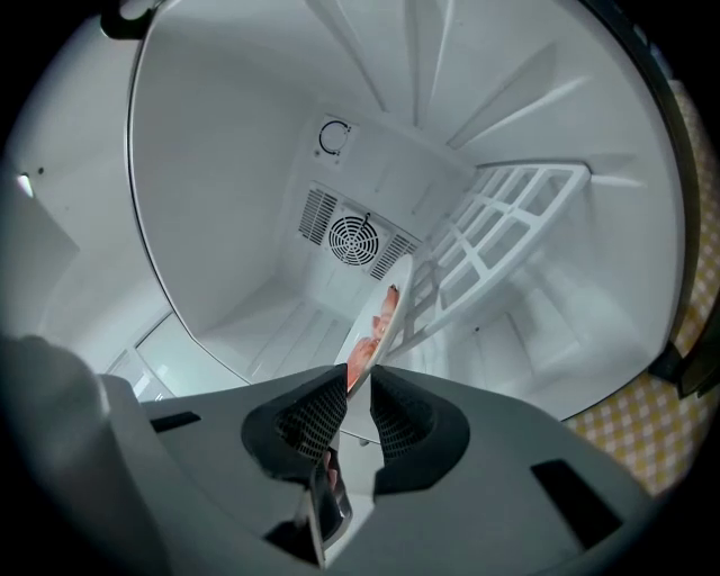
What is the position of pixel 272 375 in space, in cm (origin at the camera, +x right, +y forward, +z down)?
(-13.7, 23.4, 14.0)

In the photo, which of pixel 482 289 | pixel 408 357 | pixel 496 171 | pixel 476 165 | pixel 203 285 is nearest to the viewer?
pixel 482 289

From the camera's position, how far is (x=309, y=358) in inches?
11.01

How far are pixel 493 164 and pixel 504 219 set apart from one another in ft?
0.28

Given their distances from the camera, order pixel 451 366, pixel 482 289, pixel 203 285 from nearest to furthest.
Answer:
pixel 482 289 → pixel 203 285 → pixel 451 366

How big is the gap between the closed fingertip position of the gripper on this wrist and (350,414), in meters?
0.21

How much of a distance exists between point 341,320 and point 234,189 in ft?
0.97

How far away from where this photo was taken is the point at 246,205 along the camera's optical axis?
0.601 ft

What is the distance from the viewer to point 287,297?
1.114 feet

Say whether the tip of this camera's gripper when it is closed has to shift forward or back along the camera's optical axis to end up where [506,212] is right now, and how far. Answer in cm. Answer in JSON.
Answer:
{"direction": "back", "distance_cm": 3.0}

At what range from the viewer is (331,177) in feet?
0.71

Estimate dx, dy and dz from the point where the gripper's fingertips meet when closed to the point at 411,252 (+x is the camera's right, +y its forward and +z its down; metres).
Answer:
(0.086, 0.142, -0.105)

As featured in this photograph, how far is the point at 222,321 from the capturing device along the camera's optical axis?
0.24m

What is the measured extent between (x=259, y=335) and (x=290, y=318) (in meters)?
0.07

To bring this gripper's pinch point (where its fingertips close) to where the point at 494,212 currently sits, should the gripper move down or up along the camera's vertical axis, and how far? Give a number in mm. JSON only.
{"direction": "up", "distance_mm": 103}

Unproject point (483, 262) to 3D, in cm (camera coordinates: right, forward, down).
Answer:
(6.8, 8.0, -1.3)

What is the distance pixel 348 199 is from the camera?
229 millimetres

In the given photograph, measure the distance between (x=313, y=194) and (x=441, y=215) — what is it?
189 millimetres

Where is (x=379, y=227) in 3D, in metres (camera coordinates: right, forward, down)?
(0.029, 0.237, -0.086)

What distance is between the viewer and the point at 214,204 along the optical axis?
137 millimetres

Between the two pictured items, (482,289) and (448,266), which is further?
(448,266)

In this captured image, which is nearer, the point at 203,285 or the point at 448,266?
the point at 448,266

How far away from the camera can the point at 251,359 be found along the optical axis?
23.3cm

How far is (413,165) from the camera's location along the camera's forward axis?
7.10 inches

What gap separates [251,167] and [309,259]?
0.18m

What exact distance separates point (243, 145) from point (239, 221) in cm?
9.4

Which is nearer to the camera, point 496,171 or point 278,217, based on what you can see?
point 496,171
